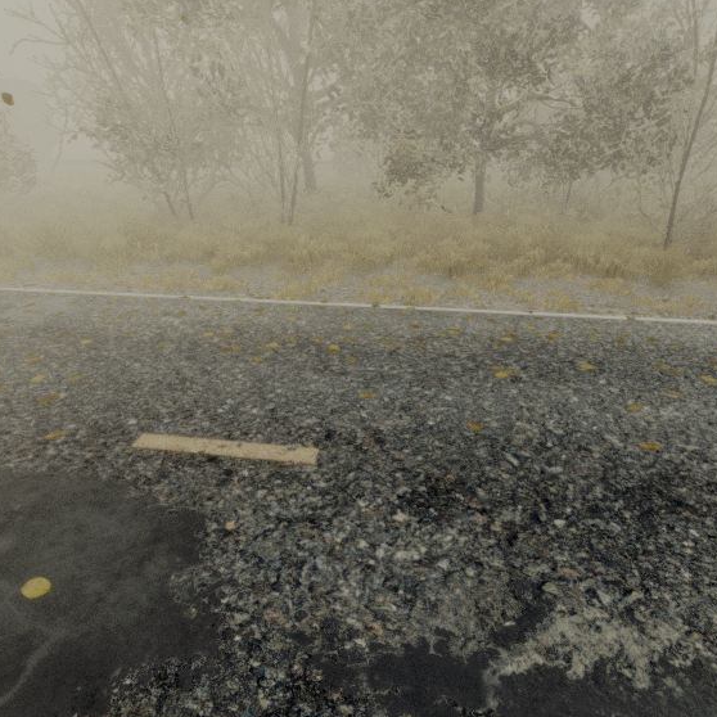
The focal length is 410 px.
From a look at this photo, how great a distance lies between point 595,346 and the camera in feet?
16.3

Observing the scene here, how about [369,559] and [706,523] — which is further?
[706,523]

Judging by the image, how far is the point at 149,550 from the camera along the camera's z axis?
8.05 feet

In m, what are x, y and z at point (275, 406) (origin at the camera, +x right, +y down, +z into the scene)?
(-0.76, 0.45, 3.78)

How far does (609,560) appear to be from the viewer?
235 centimetres

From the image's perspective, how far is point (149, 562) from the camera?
2386 millimetres

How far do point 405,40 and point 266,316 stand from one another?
9.20 m

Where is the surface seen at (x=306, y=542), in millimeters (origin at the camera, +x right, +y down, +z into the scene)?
(-319, 1140, 2485)

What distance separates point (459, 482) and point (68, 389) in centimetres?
380

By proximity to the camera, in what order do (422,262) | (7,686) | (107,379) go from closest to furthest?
1. (7,686)
2. (107,379)
3. (422,262)

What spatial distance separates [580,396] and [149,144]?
1132 cm

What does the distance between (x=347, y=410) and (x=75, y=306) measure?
5056 mm

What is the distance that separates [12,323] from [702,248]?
519 inches

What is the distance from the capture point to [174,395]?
3.97m

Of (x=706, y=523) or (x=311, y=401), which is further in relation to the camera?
(x=311, y=401)

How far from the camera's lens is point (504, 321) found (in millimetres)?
5731

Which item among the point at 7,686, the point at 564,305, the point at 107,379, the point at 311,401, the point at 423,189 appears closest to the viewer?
the point at 7,686

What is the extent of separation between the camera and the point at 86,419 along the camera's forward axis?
362cm

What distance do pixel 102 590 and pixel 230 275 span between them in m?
6.87

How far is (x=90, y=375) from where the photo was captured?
431cm

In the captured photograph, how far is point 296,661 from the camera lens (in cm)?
191

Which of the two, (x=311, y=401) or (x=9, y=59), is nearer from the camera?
(x=311, y=401)

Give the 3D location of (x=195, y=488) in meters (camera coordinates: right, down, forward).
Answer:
(-1.15, 0.93, 2.89)
